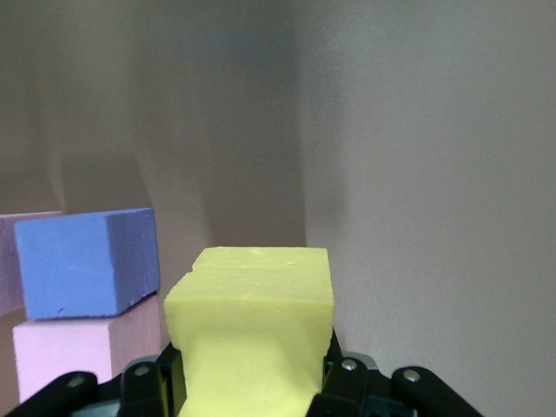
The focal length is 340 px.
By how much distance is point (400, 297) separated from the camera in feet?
0.773

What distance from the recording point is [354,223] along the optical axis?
23.6 centimetres

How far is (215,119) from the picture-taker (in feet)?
0.795

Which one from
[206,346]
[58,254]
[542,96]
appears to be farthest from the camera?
[542,96]

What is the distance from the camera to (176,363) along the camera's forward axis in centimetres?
12.4

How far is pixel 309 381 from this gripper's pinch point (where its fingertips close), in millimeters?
46

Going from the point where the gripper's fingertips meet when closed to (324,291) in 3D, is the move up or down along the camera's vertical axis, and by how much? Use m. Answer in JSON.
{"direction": "up", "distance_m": 0.030}

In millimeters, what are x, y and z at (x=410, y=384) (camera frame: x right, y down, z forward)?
(40, 53, 101)

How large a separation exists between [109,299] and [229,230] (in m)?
0.089

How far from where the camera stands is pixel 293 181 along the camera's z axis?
23.9cm

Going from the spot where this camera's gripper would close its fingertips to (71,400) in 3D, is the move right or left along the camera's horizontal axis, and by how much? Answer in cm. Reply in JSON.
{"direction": "left", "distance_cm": 5.0}

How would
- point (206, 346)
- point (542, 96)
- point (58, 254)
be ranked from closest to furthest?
point (206, 346), point (58, 254), point (542, 96)

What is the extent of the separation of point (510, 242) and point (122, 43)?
0.310 metres

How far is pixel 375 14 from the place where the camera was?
0.229 meters

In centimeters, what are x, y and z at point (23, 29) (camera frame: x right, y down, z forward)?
(-19.5, -13.7, 25.3)

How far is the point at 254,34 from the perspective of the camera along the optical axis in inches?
9.33

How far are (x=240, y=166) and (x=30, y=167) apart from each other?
0.165 meters

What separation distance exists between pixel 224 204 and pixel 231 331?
136mm

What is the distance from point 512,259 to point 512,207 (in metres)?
0.036

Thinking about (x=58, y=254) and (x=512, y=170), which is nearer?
(x=58, y=254)

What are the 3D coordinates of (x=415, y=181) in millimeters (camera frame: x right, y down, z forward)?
(93, -20, 231)

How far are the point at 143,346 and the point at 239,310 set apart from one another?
150 millimetres

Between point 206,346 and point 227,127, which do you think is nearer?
point 206,346

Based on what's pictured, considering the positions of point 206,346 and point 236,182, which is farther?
point 236,182

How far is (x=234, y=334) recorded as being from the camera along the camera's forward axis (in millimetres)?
119

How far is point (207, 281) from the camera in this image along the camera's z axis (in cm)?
13.0

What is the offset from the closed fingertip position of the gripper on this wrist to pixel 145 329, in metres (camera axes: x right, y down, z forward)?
(-0.083, 0.024, 0.070)
